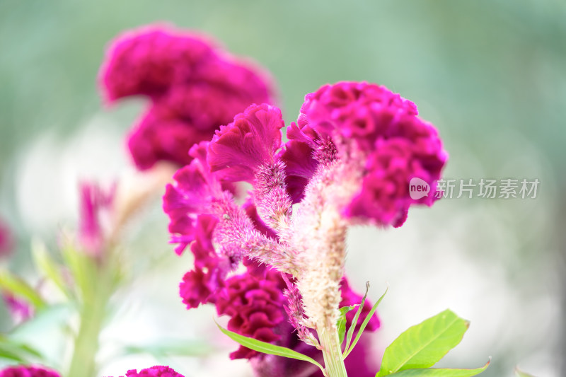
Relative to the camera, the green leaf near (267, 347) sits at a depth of 29.8 cm.
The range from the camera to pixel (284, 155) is 31.3 cm.
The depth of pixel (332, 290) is 29.0 cm.
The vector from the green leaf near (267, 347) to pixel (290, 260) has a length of 3.4 cm.
